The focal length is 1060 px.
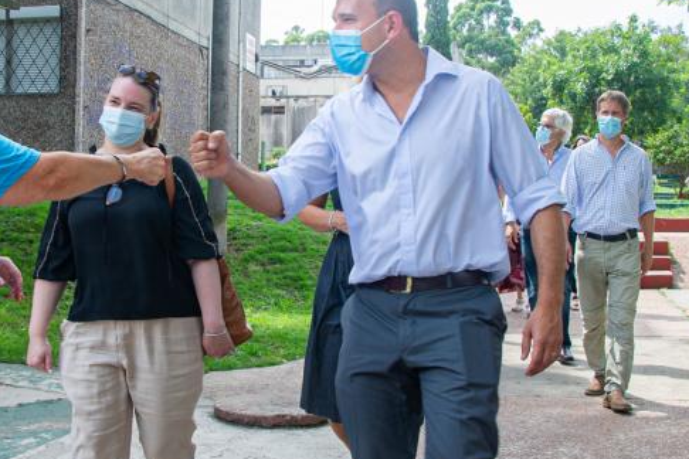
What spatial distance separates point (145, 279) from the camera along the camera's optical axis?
3.84 metres

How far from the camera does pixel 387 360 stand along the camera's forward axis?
3284 mm

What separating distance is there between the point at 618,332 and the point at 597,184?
3.41 feet

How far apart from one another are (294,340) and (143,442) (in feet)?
21.1

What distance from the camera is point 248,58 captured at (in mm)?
27823

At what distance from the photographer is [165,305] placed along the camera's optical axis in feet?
12.7

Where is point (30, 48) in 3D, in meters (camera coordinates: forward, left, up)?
(17.86, 5.39, 3.11)

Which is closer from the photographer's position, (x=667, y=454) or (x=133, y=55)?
(x=667, y=454)

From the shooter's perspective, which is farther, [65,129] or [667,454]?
[65,129]

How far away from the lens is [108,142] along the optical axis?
3.91m

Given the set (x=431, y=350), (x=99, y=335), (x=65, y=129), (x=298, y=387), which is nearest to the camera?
(x=431, y=350)

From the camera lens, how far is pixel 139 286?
151 inches

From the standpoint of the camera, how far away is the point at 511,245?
8.98m

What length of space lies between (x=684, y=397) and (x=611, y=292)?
93 centimetres

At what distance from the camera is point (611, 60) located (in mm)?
47688

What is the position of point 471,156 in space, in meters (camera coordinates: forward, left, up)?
(3.44, -0.40, 0.23)

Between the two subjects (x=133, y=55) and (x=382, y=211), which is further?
(x=133, y=55)

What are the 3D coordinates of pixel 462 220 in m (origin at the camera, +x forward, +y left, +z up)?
(3.38, -0.37, 0.03)

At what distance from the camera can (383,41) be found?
359cm

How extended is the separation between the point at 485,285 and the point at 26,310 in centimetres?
852

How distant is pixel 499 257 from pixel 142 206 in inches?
51.8

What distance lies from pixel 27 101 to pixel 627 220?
12821mm

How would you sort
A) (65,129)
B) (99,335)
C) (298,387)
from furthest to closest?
(65,129), (298,387), (99,335)
